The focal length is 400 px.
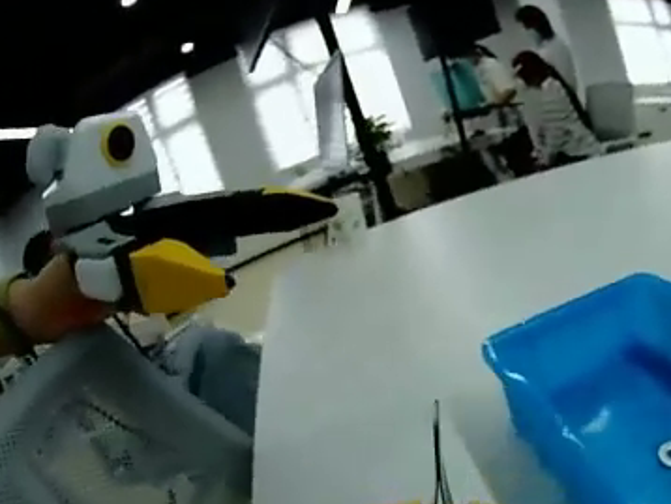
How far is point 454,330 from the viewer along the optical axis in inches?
12.16

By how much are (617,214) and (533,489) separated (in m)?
0.412

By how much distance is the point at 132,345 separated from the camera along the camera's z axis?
25.8 cm

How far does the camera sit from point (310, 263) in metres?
0.681

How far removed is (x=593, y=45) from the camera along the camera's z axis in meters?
2.965

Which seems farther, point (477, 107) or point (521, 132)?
point (521, 132)

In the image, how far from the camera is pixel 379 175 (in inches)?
36.14

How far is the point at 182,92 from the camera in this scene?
13.325ft

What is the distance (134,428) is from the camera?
21.8 cm

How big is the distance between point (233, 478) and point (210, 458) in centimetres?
2.2

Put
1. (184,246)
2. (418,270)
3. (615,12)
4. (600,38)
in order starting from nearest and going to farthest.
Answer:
(184,246) < (418,270) < (600,38) < (615,12)

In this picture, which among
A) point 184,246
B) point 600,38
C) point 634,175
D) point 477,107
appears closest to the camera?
point 184,246

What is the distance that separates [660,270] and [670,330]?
14.1 centimetres

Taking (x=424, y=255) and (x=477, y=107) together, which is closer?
(x=424, y=255)

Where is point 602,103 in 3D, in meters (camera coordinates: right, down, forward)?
(1.534, -0.992, 1.896)

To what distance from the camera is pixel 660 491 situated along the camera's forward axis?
104mm

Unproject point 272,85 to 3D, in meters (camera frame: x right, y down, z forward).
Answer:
(-0.780, -1.844, 4.105)

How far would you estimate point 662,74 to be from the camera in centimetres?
356.0

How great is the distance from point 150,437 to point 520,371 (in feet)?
0.778

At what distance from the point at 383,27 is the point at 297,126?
1.493 m

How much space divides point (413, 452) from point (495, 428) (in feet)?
0.166

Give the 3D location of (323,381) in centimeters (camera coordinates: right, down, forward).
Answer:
(-1.3, 10.6, 31.6)

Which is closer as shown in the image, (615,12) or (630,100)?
(630,100)
